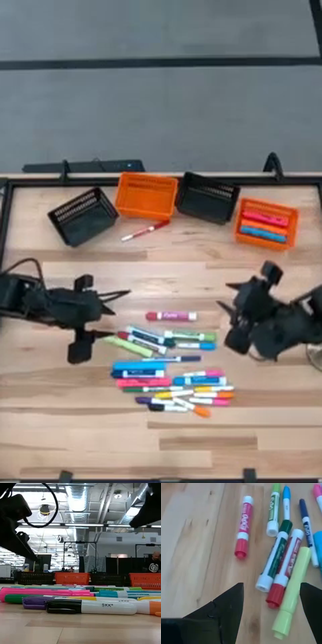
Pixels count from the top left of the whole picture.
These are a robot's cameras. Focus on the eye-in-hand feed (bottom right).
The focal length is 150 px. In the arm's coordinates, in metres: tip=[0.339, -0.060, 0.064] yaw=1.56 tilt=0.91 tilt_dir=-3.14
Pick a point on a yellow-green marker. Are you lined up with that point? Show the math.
Yellow-green marker: pixel (292, 596)
Spot straight below the gripper: (270, 614)
Offset right in the picture ≈ 0.027 m
Offset up in the picture ≈ 0.016 m
Picture right, in the arm's axes = (cos(yaw), sin(yaw)) = (cos(1.56), sin(1.56)) = (0.011, 1.000)
Picture up, in the arm's axes = (-sin(yaw), cos(yaw)) = (-1.000, 0.011)
Move = offset right × picture right + offset up × picture up = 0.027 × (0.011, 1.000) + 0.016 × (-1.000, 0.011) = (-0.016, 0.027) m
Target = tip + move = (0.339, -0.060) + (-0.016, 0.027) = (0.323, -0.033) m
Distance to move = √((-0.016)² + 0.027²) = 0.031 m
Lined up (within 0.02 m)? 0.031 ≥ 0.02, so no
